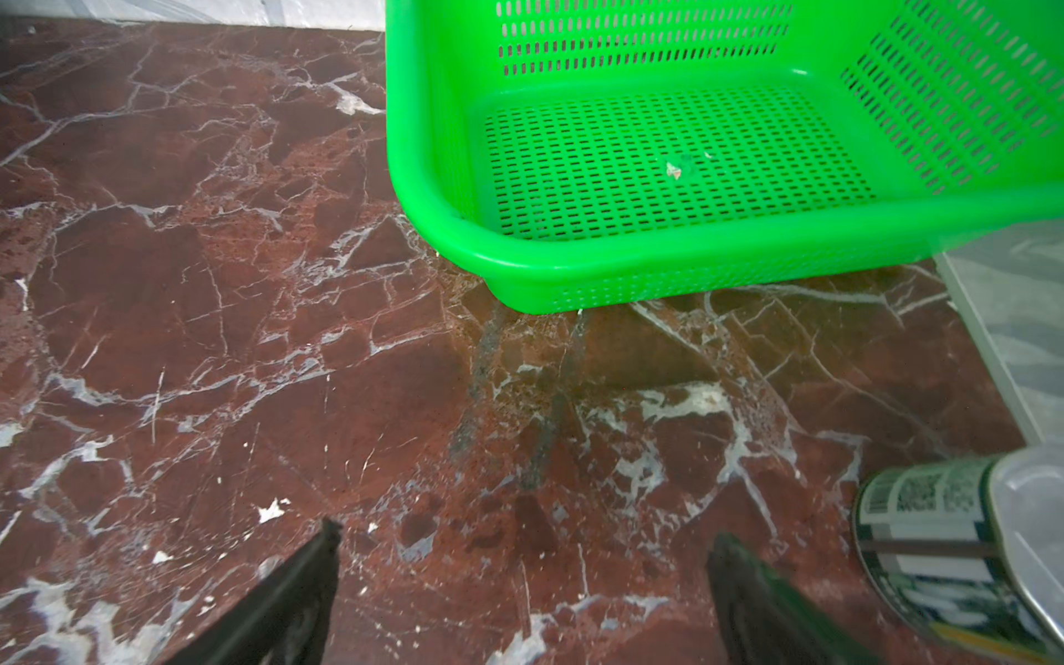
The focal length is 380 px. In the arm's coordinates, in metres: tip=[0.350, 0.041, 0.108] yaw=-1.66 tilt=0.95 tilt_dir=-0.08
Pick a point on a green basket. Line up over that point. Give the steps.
Green basket: at (633, 270)
Where the gripper would land: (516, 546)
Error right in the image ≈ 0.044 m
Error up in the image ≈ 0.084 m
Image right, in the arm's axes = (cos(yaw), sin(yaw)) = (cos(-1.66), sin(-1.66)) = (-0.089, -0.996)
Image up, in the arm's axes = (-sin(yaw), cos(yaw)) = (0.996, -0.089)
Move = error right × image right + error up × image up = 0.044 × (-0.089, -0.996) + 0.084 × (0.996, -0.089) = (0.080, -0.051) m
Target = tip + move = (0.350, 0.041) + (0.080, -0.051) = (0.430, -0.010) m
Distance to move = √(0.080² + (-0.051)²) = 0.095 m
Lined up to begin with (within 0.02 m)? 0.095 ≥ 0.02, so no
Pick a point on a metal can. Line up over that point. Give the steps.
Metal can: at (943, 547)
Where the gripper would land: (516, 546)
Error right in the image ≈ 0.169 m
Error up in the image ≈ -0.001 m
Image right, in the arm's axes = (cos(yaw), sin(yaw)) = (cos(-1.66), sin(-1.66)) = (-0.089, -0.996)
Image up, in the arm's axes = (-sin(yaw), cos(yaw)) = (0.996, -0.089)
Move = error right × image right + error up × image up = 0.169 × (-0.089, -0.996) + (-0.001) × (0.996, -0.089) = (-0.016, -0.168) m
Target = tip + move = (0.350, 0.041) + (-0.016, -0.168) = (0.334, -0.127) m
Distance to move = √((-0.016)² + (-0.168)²) = 0.169 m
Lined up to begin with (within 0.02 m)? 0.169 ≥ 0.02, so no
